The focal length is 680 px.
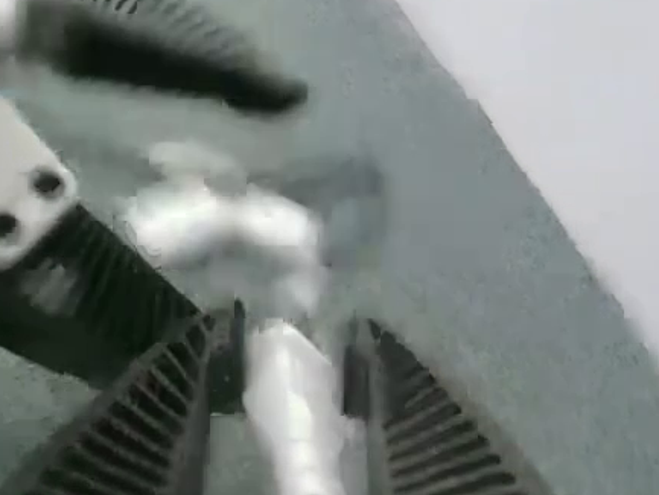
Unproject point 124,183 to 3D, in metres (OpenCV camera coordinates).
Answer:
(-0.108, -0.034, 0.359)

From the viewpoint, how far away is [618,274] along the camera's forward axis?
52.4cm

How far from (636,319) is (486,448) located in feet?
1.533

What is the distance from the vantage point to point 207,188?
1.256 ft

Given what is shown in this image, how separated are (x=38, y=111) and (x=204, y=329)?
0.940ft

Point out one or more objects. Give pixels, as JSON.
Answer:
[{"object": "plug", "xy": [291, 421]}]

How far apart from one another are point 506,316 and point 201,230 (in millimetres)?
204

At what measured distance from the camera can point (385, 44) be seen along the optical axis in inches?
21.18

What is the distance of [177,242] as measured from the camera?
1.165 feet

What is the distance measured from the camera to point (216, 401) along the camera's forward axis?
0.363 ft

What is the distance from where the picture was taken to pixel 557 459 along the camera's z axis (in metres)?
0.400

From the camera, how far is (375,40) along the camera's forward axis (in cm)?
53.4

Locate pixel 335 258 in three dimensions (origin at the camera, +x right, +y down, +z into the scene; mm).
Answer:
(4, 6, 401)

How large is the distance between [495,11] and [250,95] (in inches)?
15.93

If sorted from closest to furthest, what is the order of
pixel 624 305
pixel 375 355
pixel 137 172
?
pixel 375 355 → pixel 137 172 → pixel 624 305

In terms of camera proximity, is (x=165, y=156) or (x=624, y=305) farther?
(x=624, y=305)

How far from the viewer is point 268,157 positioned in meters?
0.417

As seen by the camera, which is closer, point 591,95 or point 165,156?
point 165,156
